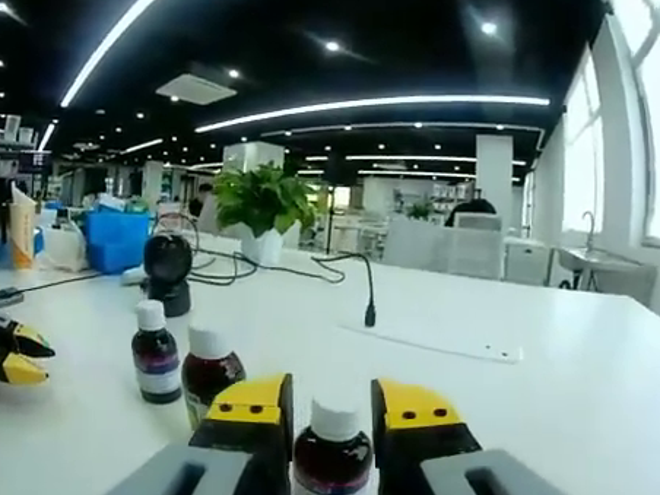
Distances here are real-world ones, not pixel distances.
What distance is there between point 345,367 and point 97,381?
304mm

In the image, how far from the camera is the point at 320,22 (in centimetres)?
251.6

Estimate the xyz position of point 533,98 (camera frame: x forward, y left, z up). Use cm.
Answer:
(306.4, -267.2, 193.0)

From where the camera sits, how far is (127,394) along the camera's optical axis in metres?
0.243

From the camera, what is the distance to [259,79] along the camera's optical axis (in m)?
3.732

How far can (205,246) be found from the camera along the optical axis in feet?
3.942

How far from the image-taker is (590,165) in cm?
221.9

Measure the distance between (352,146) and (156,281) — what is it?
5.381 m

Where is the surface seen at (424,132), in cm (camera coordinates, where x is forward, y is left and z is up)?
(505.5, -167.3, 204.7)

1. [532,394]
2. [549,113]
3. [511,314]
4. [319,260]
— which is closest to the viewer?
[532,394]

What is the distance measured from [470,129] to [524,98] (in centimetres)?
153.0

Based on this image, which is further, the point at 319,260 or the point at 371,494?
the point at 319,260

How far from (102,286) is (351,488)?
0.651 m

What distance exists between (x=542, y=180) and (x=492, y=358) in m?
5.430

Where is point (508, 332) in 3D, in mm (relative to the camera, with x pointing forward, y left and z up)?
(476, -320, -158)

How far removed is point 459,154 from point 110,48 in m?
5.636

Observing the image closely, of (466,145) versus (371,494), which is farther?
(466,145)

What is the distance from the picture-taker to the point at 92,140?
4.945 metres

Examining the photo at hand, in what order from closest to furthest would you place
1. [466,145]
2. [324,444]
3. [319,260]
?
1. [324,444]
2. [319,260]
3. [466,145]

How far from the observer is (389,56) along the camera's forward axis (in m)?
3.003

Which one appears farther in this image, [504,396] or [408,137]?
[408,137]

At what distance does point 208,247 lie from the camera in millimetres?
1180

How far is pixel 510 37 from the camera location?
2.179 metres
